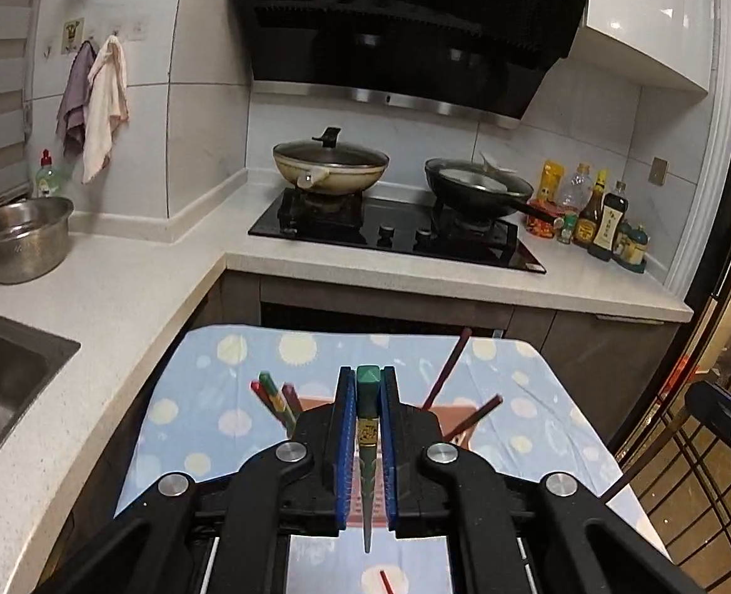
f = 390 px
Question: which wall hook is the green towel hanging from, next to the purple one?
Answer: The towel beside the purple one is pale pink, not green.

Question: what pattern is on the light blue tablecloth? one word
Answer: Dots

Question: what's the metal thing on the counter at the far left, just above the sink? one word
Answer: Bowl

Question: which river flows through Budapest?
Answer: The Danube

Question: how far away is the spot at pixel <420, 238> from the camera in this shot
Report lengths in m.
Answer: About 0.938m.

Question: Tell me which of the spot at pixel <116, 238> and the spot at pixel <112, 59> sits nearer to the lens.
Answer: The spot at pixel <112, 59>.

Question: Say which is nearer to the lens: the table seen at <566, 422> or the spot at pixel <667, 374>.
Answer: The table seen at <566, 422>.

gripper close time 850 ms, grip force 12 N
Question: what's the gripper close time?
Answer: 850 ms

